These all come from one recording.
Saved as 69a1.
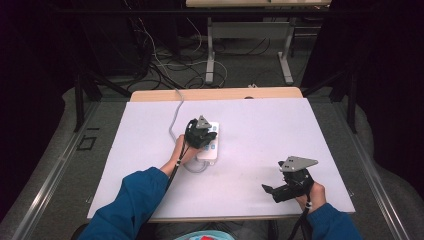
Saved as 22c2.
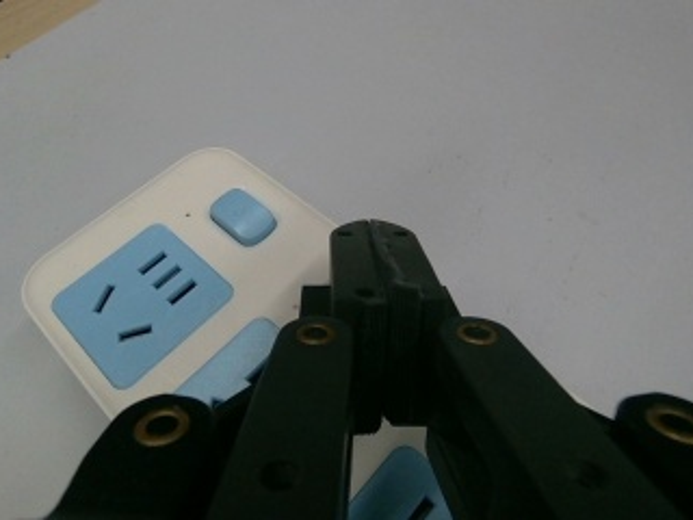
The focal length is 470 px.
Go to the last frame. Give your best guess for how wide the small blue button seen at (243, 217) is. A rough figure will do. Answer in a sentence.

The width of the small blue button seen at (243, 217) is 12 millimeters.

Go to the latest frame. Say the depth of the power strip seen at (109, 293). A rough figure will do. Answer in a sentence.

Relative to the camera, the power strip seen at (109, 293) sits at a depth of 116 millimeters.

